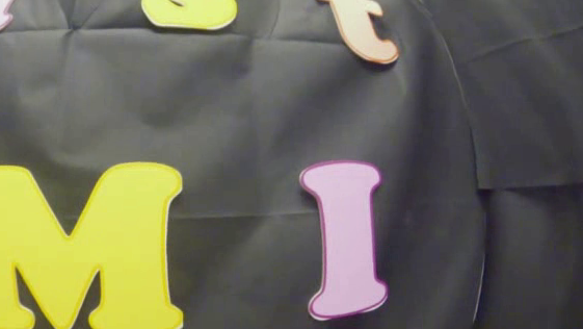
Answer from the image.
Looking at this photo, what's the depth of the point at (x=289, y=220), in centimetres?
approx. 53.8 cm

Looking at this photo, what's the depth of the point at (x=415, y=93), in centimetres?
approx. 72.3 cm

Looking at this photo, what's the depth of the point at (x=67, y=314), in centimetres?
approx. 34.8 cm

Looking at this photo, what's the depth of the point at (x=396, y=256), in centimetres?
approx. 62.5 cm

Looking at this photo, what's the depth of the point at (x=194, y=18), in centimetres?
approx. 55.5 cm

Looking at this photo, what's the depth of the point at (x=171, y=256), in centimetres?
approx. 44.1 cm

